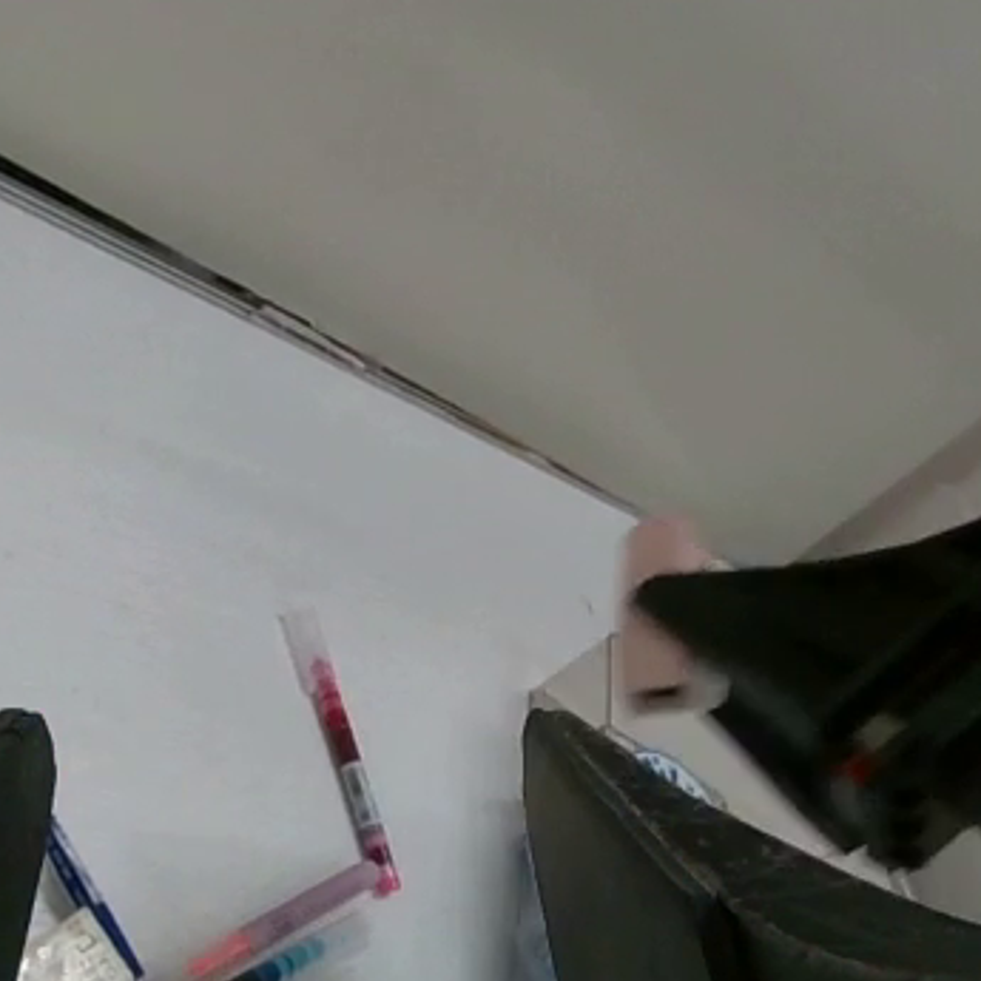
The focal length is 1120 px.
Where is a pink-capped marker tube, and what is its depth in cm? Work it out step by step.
Position in the image: (314, 666)
Edges: (297, 613), (390, 894)
Size in the image = √((390 - 297)² + (894 - 613)²) = 296 px
Physical size ≈ 14.0 cm
Depth = focal length × physical size / size in the image = 1120 × 14.0 / 296 = 53.0 cm
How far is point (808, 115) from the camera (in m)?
0.639
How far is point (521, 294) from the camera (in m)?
0.716
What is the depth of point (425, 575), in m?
0.620
